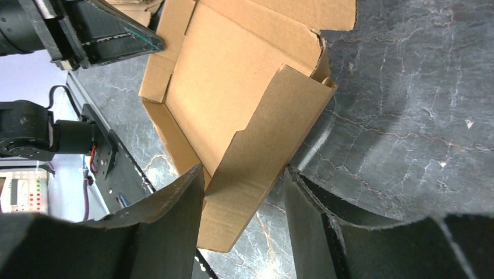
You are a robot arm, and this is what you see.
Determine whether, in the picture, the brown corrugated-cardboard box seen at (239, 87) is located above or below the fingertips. above
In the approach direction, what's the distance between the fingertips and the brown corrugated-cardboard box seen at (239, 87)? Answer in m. 0.084 metres
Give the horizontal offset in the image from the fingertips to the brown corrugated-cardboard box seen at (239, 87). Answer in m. left 0.004 metres
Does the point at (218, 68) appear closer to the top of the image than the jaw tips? yes
